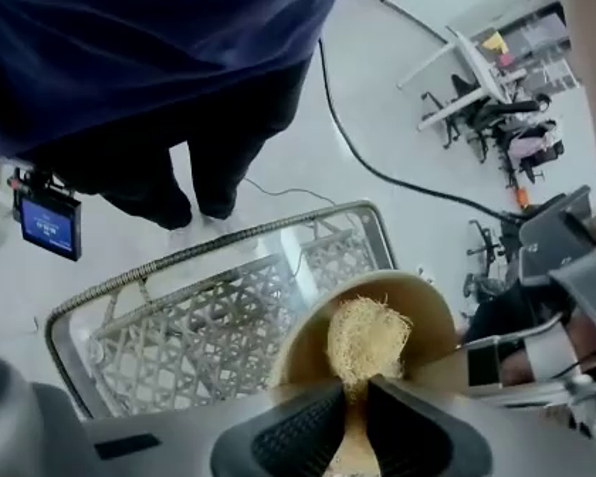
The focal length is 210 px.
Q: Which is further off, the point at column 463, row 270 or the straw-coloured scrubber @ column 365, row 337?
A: The point at column 463, row 270 is the farther one.
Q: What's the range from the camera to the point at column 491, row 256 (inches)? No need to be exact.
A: It's 60 in away.
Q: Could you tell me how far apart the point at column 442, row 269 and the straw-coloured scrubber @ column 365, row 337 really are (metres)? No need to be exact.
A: Around 1.65 m.
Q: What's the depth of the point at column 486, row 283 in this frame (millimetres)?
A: The depth is 1323 mm.
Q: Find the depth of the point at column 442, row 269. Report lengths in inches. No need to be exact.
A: Depth: 54 in.
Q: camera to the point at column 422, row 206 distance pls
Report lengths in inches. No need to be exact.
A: It's 57 in away.
